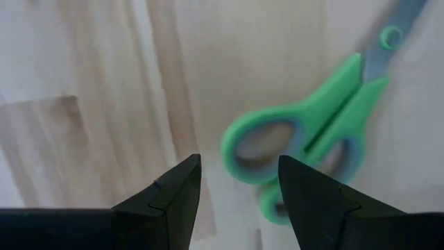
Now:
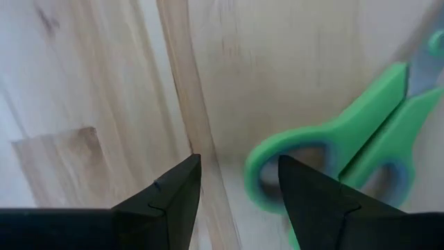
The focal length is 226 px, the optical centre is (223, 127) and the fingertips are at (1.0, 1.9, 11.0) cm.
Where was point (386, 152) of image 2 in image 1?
[344, 130]
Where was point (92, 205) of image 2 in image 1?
[71, 175]
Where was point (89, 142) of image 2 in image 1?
[70, 110]
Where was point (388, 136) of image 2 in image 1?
[345, 116]
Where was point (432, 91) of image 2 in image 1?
[380, 79]
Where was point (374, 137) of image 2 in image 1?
[334, 116]
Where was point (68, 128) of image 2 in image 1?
[49, 96]
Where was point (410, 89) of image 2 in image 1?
[365, 77]
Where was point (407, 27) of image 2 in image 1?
[363, 23]
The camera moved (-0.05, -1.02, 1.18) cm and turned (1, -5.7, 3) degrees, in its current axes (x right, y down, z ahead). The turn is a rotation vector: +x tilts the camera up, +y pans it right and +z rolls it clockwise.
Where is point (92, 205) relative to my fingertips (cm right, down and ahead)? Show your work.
In image 1: (71, 175)
Lens distortion: small
Corrected for the turn = (71, 175) rotated by (-1, 5.7, -3) degrees = (104, 183)
Parallax in y = 183 − 205 = -22 px
Pixels from centre = 183 − 127 = 56 px
Depth = (focal length × move down − pixels from centre × move ahead) / parallax = (226 × (-1.02) − 56 × 1.18) / (-22) = (-230.52 − 66.08) / (-22) = -296.6 / (-22) = 13.5 cm
Right of the camera ≈ -8.0 cm
Down from the camera ≈ 4.7 cm
Offset = (right, down, depth) − fingertips = (-8.0, 4.7, 13.5) − (1.0, 1.9, 11.0) = (-9.0, 2.8, 2.5) cm
Between the fingers? no
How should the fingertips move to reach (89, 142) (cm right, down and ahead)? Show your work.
In image 1: (70, 110)
Lens distortion: small
Corrected for the turn = (70, 110) rotated by (-1, 5.7, -3) degrees = (100, 122)
Parallax in y = 122 − 142 = -20 px
Pixels from centre = 122 − 127 = -5 px
Depth = (focal length × move down − pixels from centre × move ahead) / parallax = (226 × (-1.02) − (-5) × 1.18) / (-20) = (-230.52 − (-5.9)) / (-20) = -224.62 / (-20) = 11.2 cm
Right of the camera = (x − centre x) × depth / focal length = (89 − 223) × 11.2 / 226 = -6.6 cm
Down from the camera = (y − centre y) × depth / focal length = (142 − 127) × 11.2 / 226 = 0.7 cm
Offset = (right, down, depth) − fingertips = (-6.6, 0.7, 11.2) − (1.0, 1.9, 11.0) = (-7.6, -1.2, 0.2) cm
Between the fingers? no
